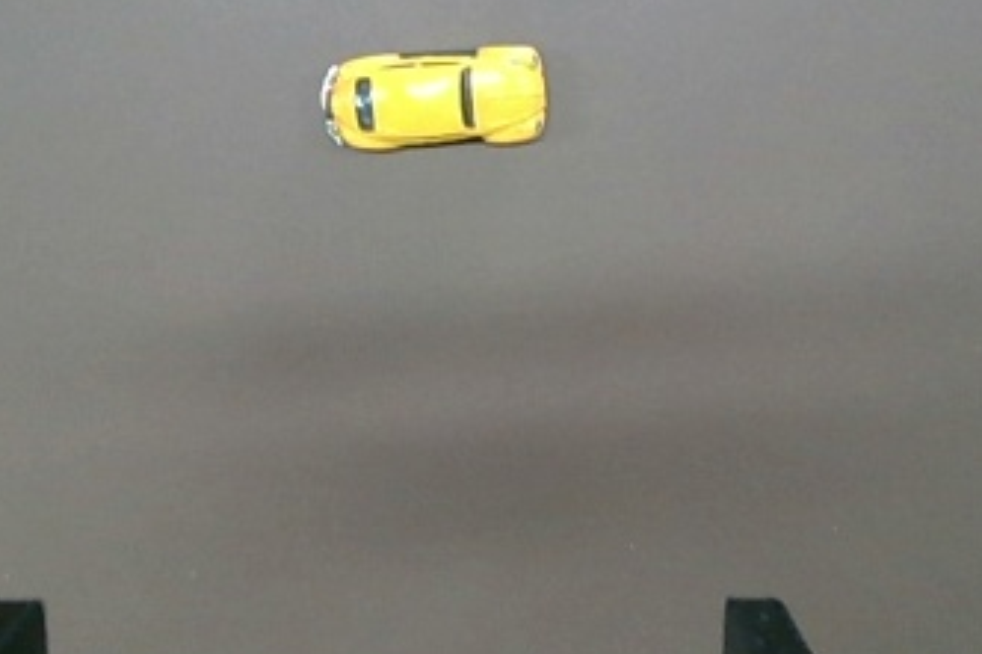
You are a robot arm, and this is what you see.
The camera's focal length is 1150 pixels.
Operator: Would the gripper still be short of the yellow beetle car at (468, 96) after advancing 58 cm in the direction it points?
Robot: no
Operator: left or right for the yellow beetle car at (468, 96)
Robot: right
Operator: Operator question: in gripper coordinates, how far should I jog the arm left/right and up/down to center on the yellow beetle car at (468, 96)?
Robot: 1.3 cm right, 7.0 cm up
